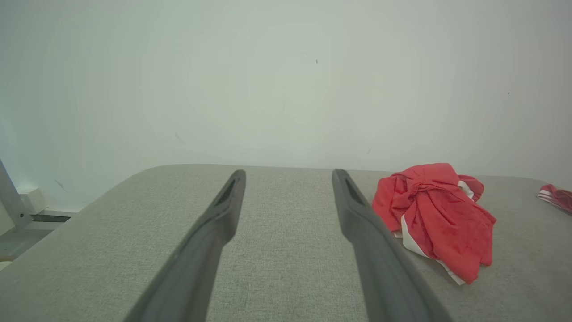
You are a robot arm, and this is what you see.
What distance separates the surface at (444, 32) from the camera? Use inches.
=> 20.8 inches
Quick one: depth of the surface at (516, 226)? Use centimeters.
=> 32.7 centimeters
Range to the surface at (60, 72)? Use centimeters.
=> 57.7 centimeters
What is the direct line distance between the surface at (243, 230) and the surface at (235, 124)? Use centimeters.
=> 40.4 centimeters
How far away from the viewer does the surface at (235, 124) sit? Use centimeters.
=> 62.9 centimeters
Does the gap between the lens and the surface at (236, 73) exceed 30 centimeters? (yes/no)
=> Yes
